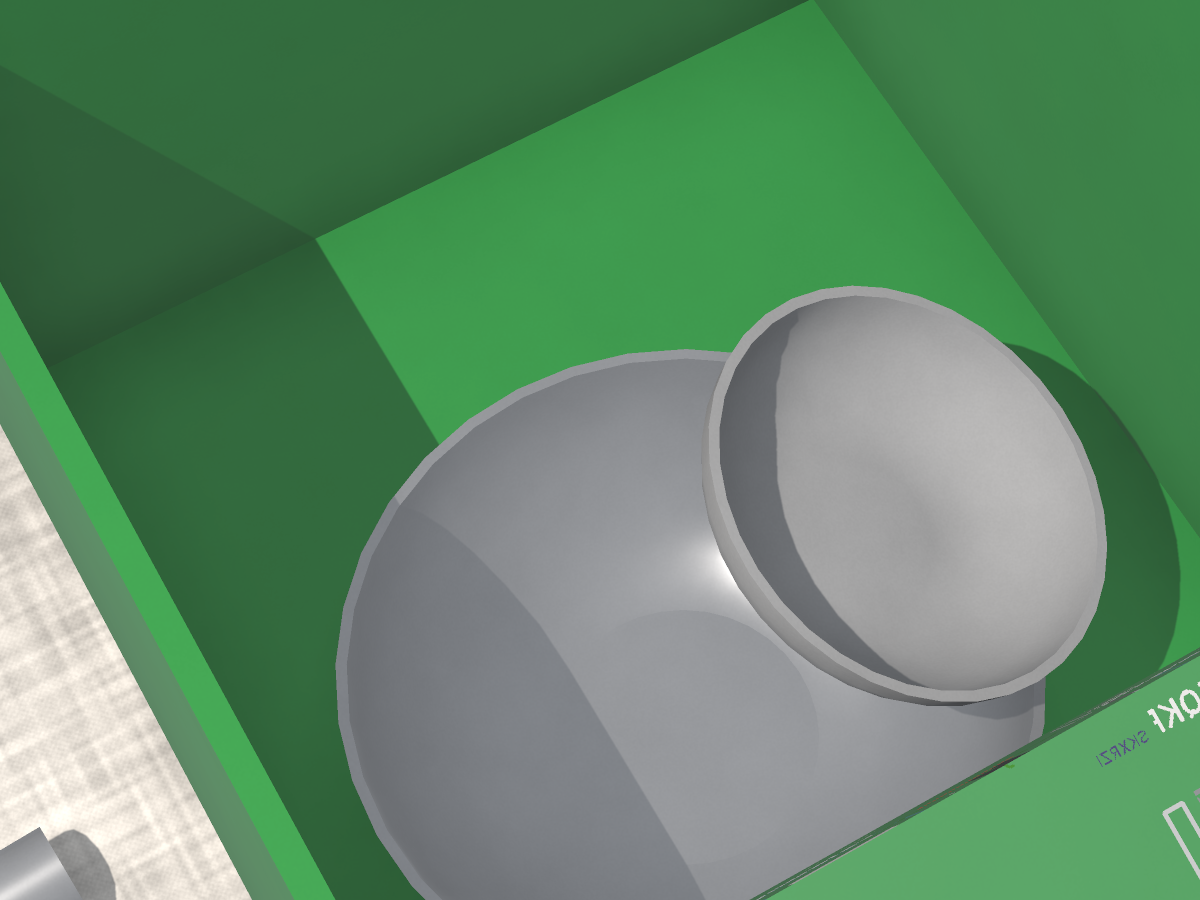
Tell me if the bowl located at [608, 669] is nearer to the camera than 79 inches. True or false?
true
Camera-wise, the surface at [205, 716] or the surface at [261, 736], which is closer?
the surface at [205, 716]
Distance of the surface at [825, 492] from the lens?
29.8 inches
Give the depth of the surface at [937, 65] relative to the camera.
33.4 inches
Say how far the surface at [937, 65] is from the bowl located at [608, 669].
8.2 inches
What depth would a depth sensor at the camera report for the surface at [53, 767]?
31.8 inches
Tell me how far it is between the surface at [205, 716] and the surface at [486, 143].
13.4 inches
